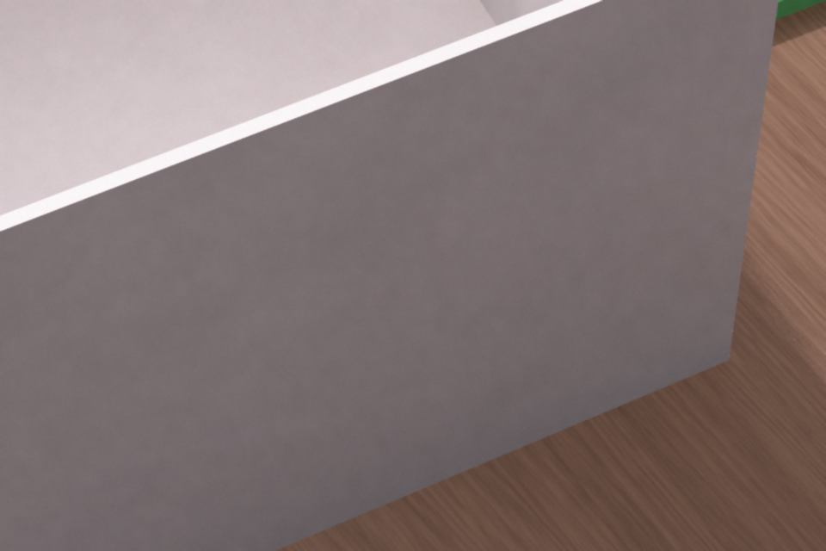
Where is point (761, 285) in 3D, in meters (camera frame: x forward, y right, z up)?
(1.144, 0.121, -0.003)

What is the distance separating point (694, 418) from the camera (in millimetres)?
1112

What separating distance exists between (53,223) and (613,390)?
27.4 cm

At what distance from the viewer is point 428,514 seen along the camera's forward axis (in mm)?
1090

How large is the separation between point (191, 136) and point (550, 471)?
0.187m

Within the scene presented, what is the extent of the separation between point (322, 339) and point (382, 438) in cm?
7.1

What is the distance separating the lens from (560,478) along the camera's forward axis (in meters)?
1.098

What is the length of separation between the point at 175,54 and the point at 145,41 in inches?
0.50

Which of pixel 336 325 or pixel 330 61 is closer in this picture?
pixel 336 325

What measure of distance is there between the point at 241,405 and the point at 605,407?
158 mm

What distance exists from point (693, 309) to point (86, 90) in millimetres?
247

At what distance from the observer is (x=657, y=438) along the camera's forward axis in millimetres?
1107

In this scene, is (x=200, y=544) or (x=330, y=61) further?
(x=330, y=61)

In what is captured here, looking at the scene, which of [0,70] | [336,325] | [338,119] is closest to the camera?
[338,119]

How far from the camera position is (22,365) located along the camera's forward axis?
3.073ft

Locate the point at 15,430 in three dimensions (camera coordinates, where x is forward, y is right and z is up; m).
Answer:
(0.959, -0.116, -0.045)

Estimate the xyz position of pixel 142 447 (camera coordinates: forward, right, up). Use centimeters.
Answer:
(99.8, -8.2, -5.2)

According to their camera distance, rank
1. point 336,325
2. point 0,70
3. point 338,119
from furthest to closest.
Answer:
point 0,70, point 336,325, point 338,119

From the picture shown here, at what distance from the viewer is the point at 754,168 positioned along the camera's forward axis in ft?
3.407

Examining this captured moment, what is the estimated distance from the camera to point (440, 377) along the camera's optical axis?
104.7cm

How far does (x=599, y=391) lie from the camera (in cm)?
110.1

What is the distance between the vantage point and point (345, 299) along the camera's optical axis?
987 millimetres

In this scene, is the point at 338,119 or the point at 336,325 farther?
the point at 336,325
